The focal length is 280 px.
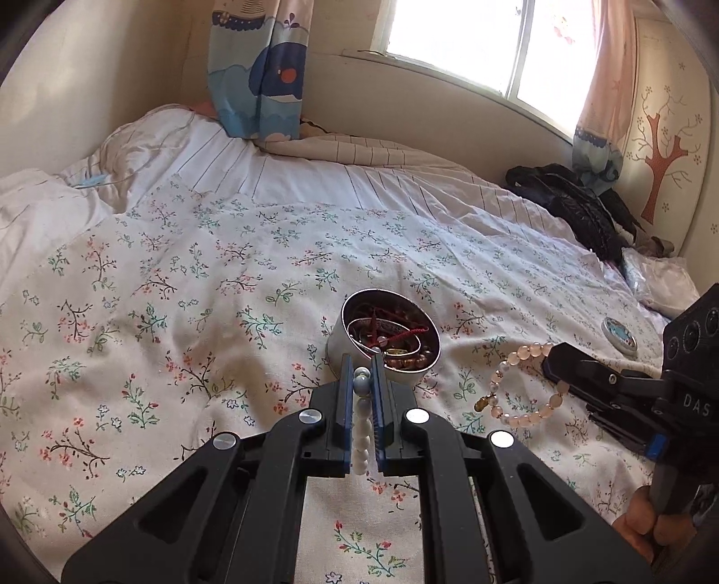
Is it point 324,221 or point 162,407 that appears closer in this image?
point 162,407

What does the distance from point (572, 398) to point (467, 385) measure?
0.158 m

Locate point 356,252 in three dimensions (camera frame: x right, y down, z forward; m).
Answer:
(-0.001, -0.059, 0.403)

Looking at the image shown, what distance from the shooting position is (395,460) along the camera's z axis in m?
0.066

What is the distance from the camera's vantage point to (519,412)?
0.229 meters

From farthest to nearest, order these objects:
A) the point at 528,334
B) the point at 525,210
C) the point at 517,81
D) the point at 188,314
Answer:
the point at 517,81 → the point at 525,210 → the point at 528,334 → the point at 188,314

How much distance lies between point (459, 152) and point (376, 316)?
104.0 cm

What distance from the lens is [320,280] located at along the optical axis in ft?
1.044

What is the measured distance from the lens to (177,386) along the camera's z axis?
0.652ft

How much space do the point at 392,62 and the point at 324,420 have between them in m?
1.172

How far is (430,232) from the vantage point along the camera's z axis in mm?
506

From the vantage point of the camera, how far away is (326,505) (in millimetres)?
145

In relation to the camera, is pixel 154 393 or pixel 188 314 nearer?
pixel 154 393

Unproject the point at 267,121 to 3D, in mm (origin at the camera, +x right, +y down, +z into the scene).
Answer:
(-286, -544, 729)

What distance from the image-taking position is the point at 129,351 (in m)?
0.185

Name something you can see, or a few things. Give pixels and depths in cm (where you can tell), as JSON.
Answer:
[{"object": "curtain", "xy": [256, 68], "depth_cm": 60.0}, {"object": "small round lid", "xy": [620, 330]}, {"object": "white bead bracelet", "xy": [362, 431]}, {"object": "round metal tin", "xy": [355, 346]}]

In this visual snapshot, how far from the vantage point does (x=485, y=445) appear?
0.212 ft

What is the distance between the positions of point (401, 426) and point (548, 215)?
3.175ft
